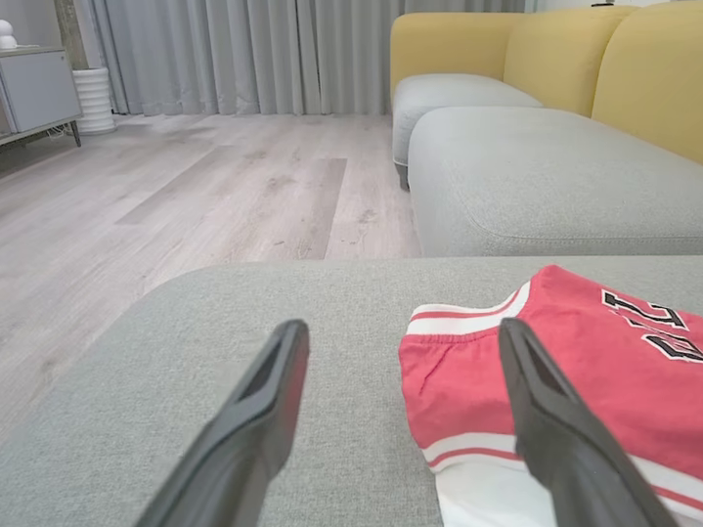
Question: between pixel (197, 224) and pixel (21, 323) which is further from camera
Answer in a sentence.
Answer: The more distant is pixel (197, 224).

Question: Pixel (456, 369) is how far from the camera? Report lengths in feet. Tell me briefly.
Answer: Roughly 0.8 feet from the viewpoint.

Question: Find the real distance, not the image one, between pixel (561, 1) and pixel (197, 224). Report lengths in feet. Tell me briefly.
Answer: Looks like 8.0 feet.

